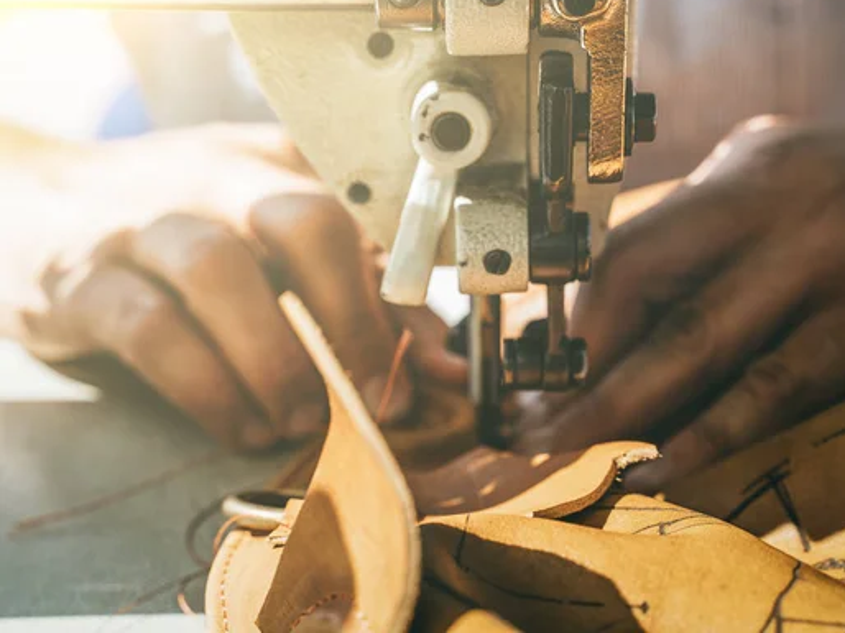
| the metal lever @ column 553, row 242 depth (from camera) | 28 cm. |
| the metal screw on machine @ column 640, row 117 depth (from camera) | 27 cm. |
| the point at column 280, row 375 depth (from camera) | 35 cm. |
